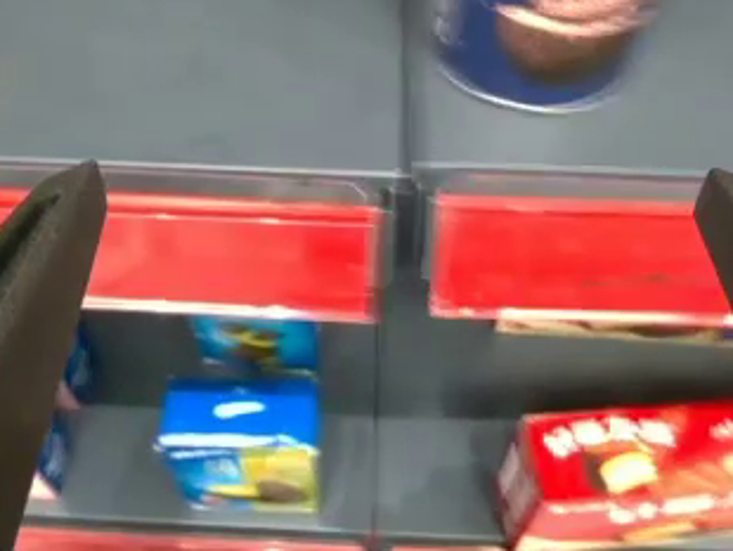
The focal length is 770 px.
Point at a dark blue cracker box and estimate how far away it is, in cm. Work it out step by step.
Pixel: (268, 346)
Edges: (200, 342), (316, 348)
Size in the image = sqrt((316 - 200)^2 + (348 - 342)^2) = 116 px
Physical size ≈ 8.8 cm
Distance from the camera = focal length * physical size / size in the image = 770 * 8.8 / 116 = 58.4 cm
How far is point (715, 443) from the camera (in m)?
0.499
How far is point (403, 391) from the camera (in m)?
0.628
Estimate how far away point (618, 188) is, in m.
0.244
